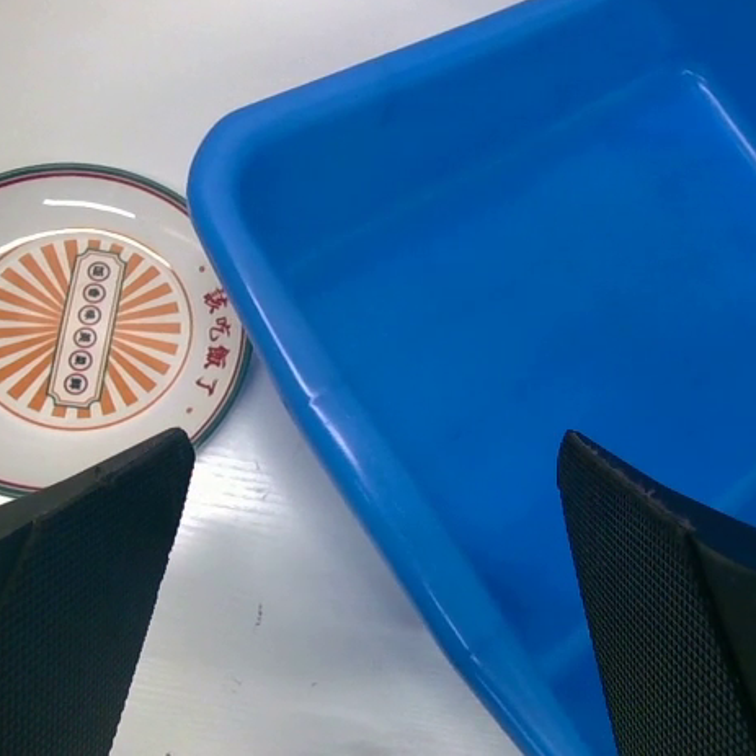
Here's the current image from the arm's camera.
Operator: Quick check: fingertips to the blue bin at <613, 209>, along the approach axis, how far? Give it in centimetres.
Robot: 33.3 cm
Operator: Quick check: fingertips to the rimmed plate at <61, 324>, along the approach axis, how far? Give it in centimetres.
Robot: 17.2 cm
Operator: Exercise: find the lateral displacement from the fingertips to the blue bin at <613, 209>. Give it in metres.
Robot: 0.172 m to the right
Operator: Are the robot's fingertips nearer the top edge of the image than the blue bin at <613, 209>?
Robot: no
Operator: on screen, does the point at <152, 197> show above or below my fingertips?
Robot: above
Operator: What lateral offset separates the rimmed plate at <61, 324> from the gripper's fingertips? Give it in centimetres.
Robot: 19.0 cm to the left
